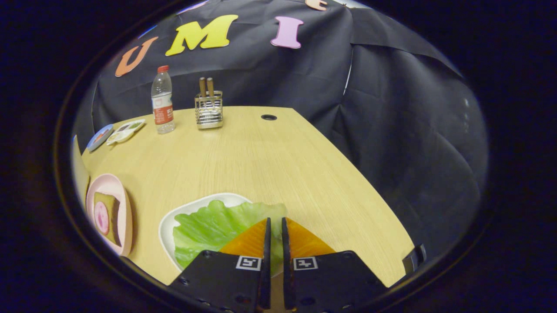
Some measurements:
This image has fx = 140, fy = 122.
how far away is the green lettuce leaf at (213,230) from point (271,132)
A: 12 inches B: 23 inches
A
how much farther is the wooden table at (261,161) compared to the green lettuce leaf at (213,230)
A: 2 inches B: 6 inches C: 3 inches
B
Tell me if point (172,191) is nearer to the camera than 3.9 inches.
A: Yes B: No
B
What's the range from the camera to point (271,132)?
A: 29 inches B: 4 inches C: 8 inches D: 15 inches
D
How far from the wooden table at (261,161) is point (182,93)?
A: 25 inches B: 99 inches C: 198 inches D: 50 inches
A
